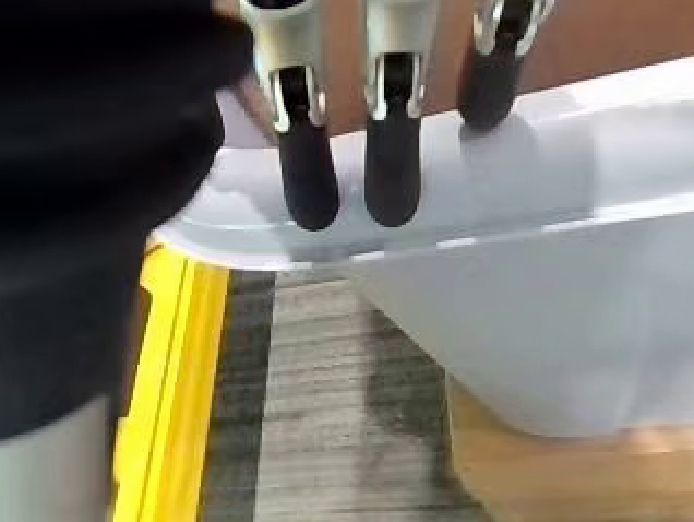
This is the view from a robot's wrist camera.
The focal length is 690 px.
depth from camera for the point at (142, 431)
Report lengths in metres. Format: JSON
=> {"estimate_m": 0.696}
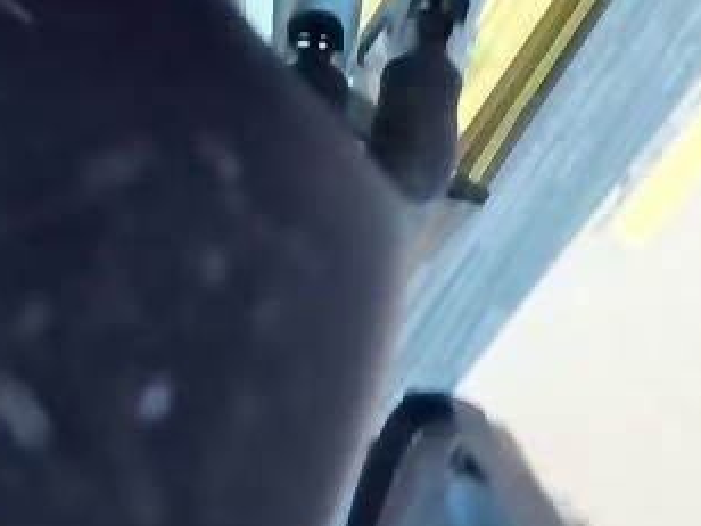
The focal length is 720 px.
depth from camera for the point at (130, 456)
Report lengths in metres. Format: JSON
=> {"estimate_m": 0.062}
